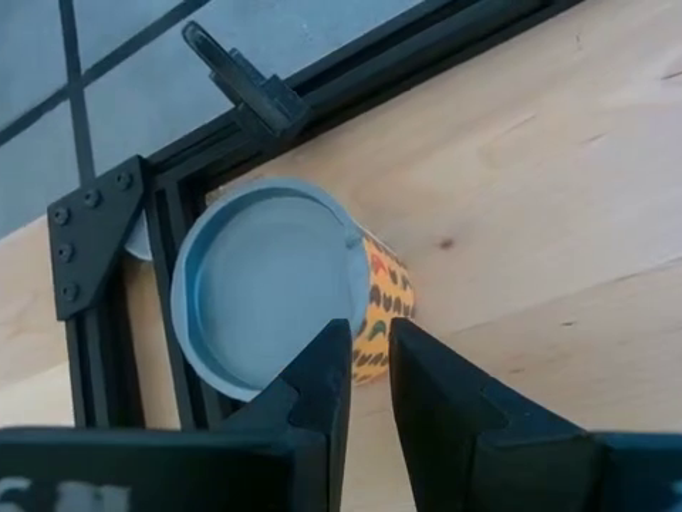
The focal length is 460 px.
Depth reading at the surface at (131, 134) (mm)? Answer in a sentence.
The image puts the surface at (131, 134) at a depth of 1465 mm.
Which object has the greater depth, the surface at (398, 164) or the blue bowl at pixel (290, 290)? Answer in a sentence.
Of the two, the surface at (398, 164) and the blue bowl at pixel (290, 290), the farther is the surface at (398, 164).
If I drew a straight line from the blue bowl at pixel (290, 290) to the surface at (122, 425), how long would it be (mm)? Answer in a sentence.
The blue bowl at pixel (290, 290) and the surface at (122, 425) sit about 118 mm from each other.
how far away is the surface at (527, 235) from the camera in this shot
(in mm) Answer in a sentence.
The estimated depth of the surface at (527, 235) from the camera is 163 mm.
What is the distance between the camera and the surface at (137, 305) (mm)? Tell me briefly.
The surface at (137, 305) sits 213 mm from the camera.
